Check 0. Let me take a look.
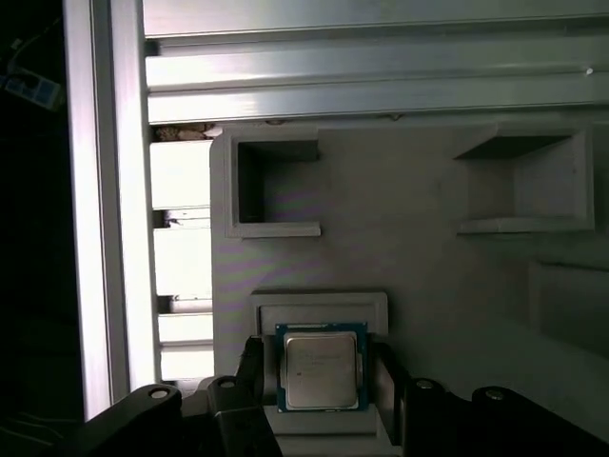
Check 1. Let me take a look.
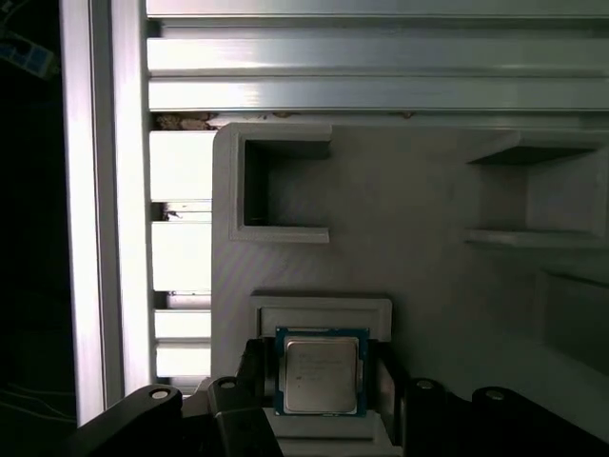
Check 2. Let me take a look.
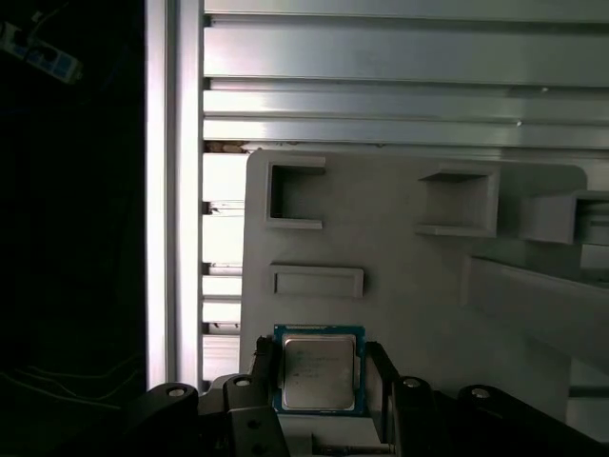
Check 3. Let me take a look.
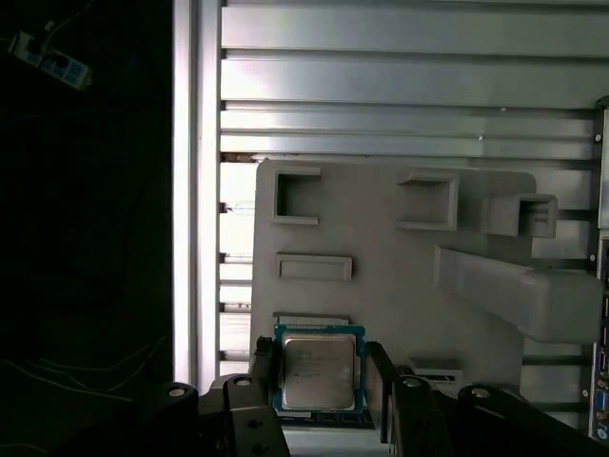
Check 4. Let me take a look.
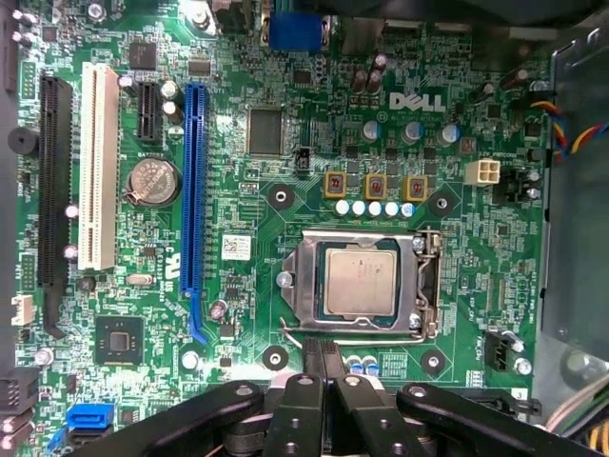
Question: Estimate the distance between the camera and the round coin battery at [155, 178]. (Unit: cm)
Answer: 16.5

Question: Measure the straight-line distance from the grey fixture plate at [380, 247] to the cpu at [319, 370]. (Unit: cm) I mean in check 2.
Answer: 10.6

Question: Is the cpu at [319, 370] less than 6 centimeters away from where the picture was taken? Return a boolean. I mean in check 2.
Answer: false

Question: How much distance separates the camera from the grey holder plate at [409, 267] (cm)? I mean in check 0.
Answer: 16.6

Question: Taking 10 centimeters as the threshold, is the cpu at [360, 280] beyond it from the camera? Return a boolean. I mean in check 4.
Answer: true

